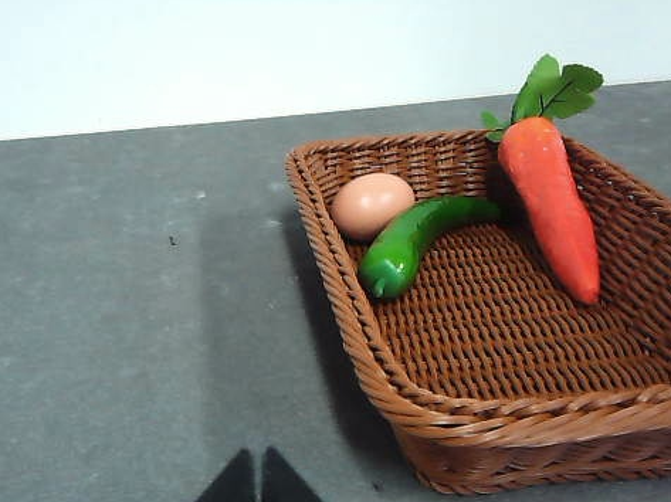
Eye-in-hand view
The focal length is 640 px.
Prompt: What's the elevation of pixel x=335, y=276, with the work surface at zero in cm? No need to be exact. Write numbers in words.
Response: seven centimetres

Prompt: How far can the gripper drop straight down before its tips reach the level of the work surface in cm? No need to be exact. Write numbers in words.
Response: twelve centimetres

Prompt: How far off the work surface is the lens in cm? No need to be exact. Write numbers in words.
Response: twenty-one centimetres

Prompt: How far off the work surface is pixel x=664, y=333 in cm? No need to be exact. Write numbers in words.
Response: two centimetres

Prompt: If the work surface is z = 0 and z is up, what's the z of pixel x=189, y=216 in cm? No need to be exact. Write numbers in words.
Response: zero centimetres

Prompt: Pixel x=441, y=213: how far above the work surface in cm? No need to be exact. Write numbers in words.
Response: four centimetres

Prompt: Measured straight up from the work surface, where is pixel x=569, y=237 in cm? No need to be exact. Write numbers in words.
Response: four centimetres

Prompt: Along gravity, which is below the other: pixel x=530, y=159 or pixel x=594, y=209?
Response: pixel x=594, y=209

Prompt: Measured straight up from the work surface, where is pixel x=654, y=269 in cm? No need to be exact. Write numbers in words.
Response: four centimetres

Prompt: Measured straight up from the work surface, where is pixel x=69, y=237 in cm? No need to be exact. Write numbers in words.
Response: zero centimetres

